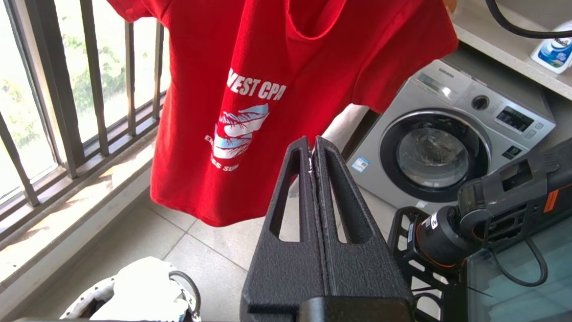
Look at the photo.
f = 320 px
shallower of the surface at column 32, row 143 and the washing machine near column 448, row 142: surface at column 32, row 143
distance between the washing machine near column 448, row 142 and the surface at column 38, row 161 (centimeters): 157.6
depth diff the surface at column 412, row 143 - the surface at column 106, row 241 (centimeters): 31.4
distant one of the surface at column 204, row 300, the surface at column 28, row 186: surface at column 204, row 300
